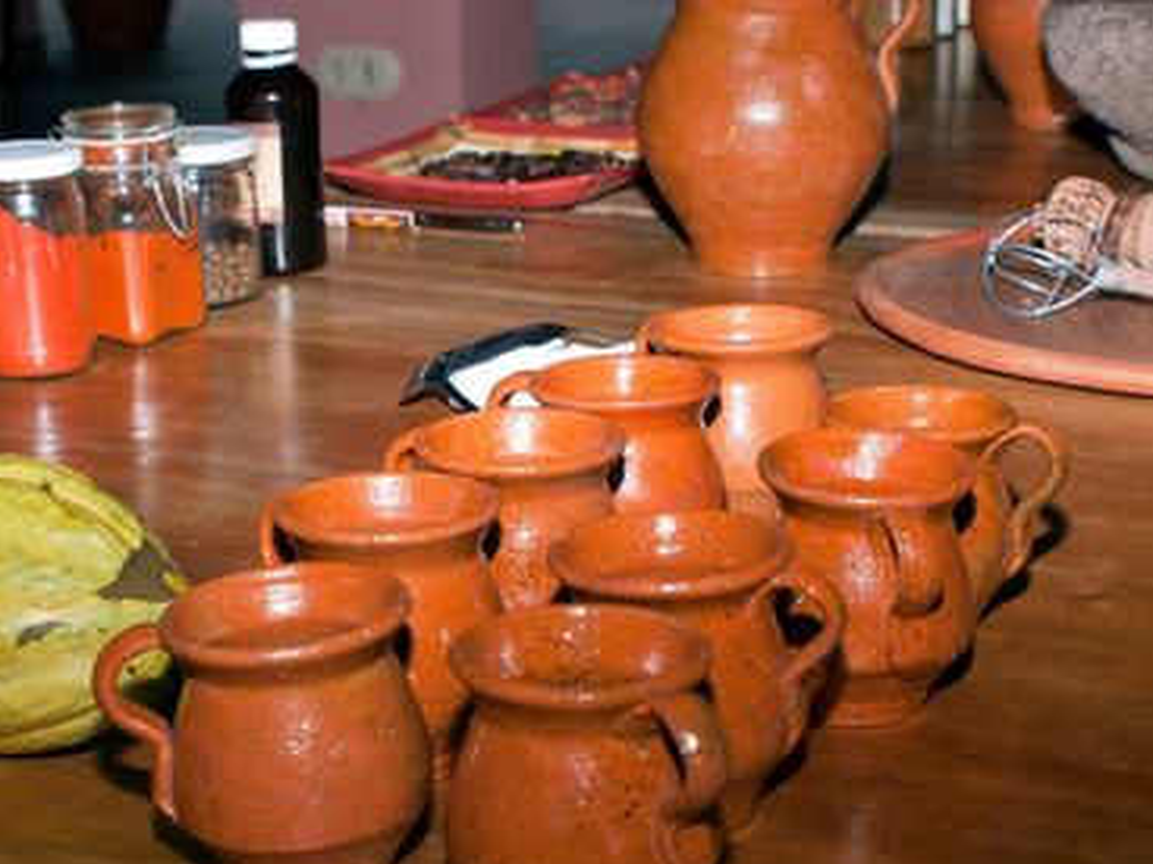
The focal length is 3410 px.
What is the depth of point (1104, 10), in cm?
213.3
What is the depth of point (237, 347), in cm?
190.7
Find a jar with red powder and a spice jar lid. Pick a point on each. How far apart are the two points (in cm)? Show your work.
Jar with red powder: at (29, 256), depth ≈ 181.3 cm
Spice jar lid: at (20, 161), depth ≈ 178.8 cm
Difference in the image plane ≈ 4.8 cm
Depth difference = 181.3 - 178.8 = 2.5 cm
Distance = √(difference in the image plane² + depth difference²) = √(4.8² + 2.5²) = 5.4 cm
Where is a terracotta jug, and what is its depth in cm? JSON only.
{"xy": [585, 783], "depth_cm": 120.7}
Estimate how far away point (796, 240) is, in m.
2.033
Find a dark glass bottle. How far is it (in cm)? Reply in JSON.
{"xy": [281, 146], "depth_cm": 200.8}
